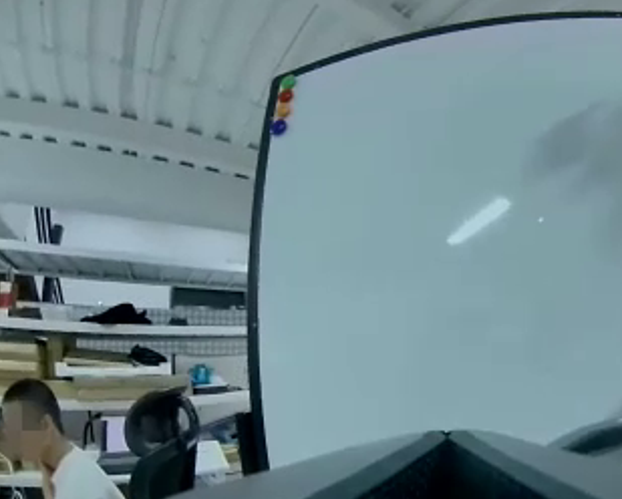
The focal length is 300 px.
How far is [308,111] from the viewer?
1.583 feet

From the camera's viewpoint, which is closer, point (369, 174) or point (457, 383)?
point (457, 383)

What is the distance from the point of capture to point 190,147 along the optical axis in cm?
239.1

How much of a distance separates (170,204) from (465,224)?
2.81 metres

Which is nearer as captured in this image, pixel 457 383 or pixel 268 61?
pixel 457 383

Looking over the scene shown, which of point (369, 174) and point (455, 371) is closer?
point (455, 371)

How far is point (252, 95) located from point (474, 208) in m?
2.06

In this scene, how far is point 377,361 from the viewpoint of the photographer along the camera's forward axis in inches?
12.45

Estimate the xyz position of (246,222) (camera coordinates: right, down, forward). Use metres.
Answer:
(-0.594, -0.249, 2.964)

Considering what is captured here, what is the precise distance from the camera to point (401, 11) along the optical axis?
1.34 m

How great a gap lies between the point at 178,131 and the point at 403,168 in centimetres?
241.8

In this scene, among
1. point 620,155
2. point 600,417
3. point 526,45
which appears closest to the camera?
point 600,417

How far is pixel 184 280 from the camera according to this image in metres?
2.42

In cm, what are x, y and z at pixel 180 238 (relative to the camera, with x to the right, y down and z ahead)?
(-165.6, -14.9, 404.6)

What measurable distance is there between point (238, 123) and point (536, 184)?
2.33 m

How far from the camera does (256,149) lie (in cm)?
258.4

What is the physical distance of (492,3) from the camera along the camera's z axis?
1.15m

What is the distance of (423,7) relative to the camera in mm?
1292

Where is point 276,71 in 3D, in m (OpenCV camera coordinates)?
(-0.263, -1.072, 1.827)

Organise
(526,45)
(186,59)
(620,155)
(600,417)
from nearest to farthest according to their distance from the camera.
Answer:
1. (600,417)
2. (620,155)
3. (526,45)
4. (186,59)

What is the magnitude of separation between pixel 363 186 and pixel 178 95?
2138 millimetres

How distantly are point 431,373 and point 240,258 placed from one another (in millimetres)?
4261

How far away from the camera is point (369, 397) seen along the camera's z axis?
0.31 meters
